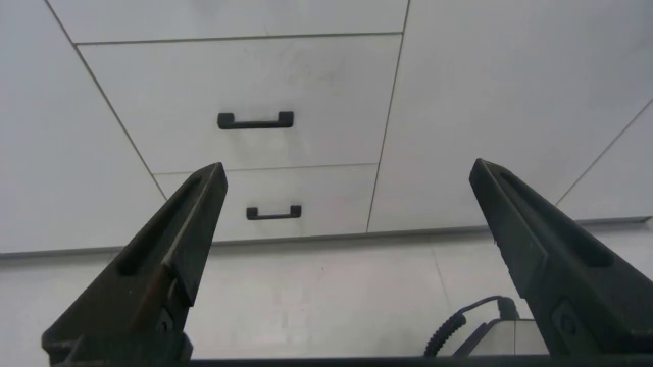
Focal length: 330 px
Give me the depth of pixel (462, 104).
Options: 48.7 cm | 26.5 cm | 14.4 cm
48.7 cm
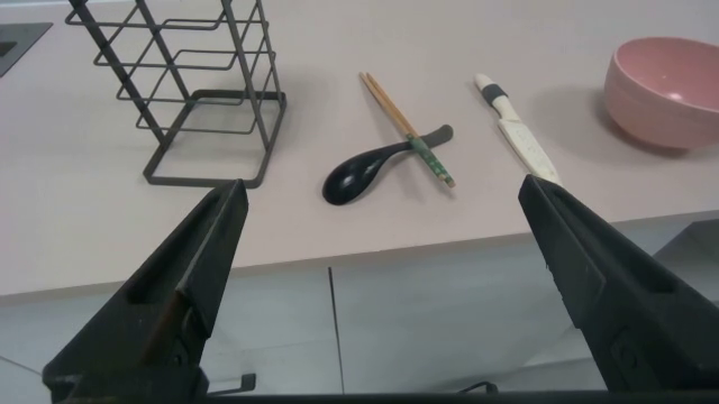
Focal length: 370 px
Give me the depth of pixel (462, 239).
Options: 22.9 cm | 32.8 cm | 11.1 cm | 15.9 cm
32.8 cm
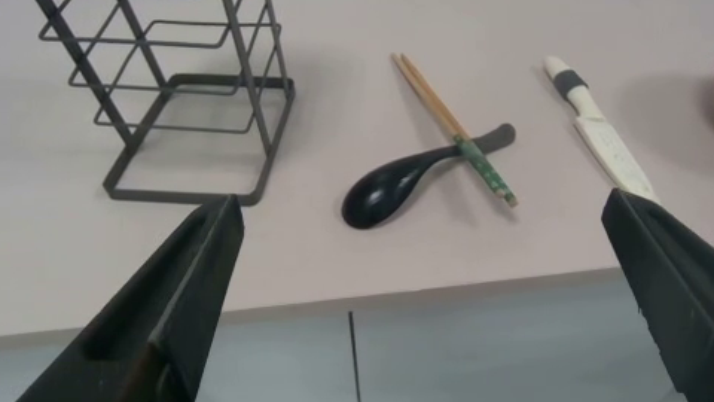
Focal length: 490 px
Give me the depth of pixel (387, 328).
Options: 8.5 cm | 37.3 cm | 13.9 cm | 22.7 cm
37.3 cm
